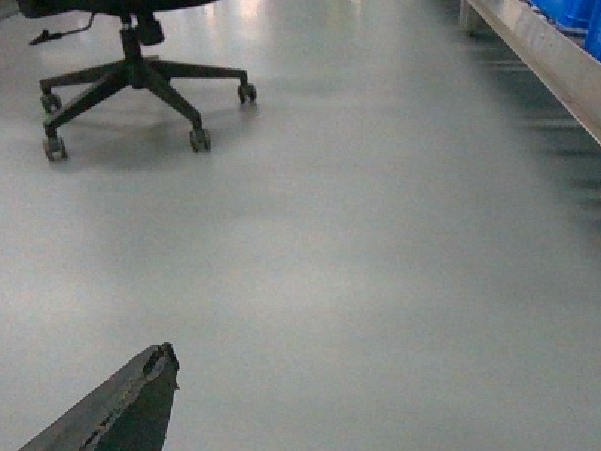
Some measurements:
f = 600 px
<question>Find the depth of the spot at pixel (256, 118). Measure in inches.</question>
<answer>The spot at pixel (256, 118) sits about 70.6 inches away.</answer>
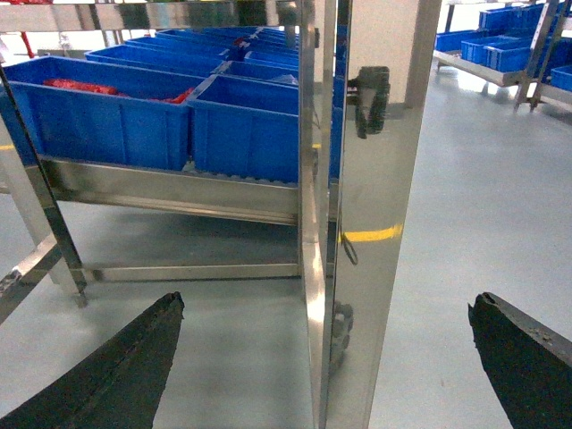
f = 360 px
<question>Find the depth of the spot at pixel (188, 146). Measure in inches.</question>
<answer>The spot at pixel (188, 146) sits about 34.7 inches away.</answer>
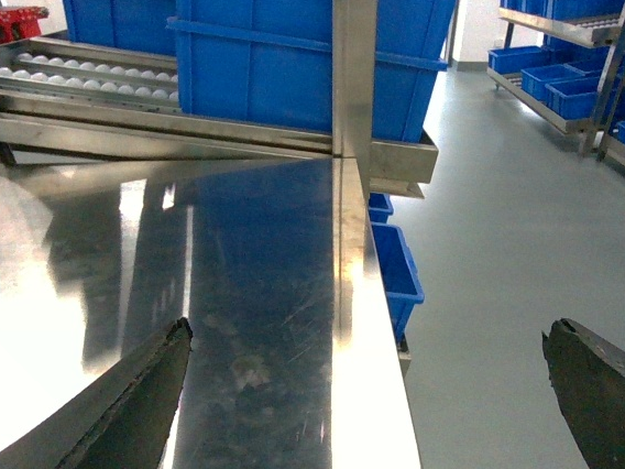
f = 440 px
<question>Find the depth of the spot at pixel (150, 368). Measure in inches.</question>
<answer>The spot at pixel (150, 368) sits about 3.3 inches away.</answer>
